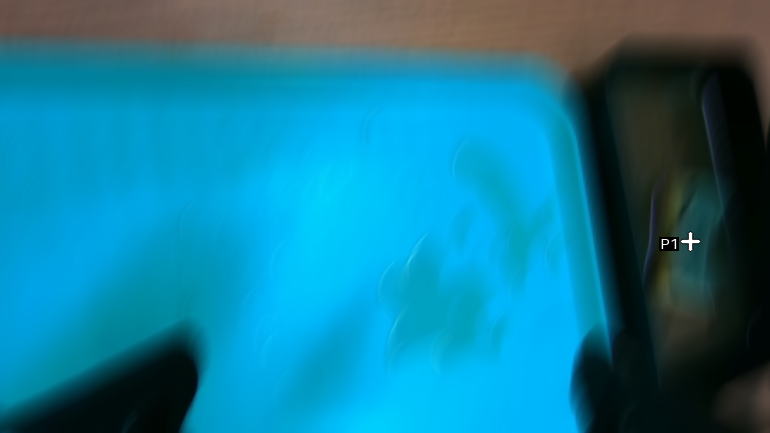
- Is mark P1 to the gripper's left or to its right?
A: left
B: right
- B
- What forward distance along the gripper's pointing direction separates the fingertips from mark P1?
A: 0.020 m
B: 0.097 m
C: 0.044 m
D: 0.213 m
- D
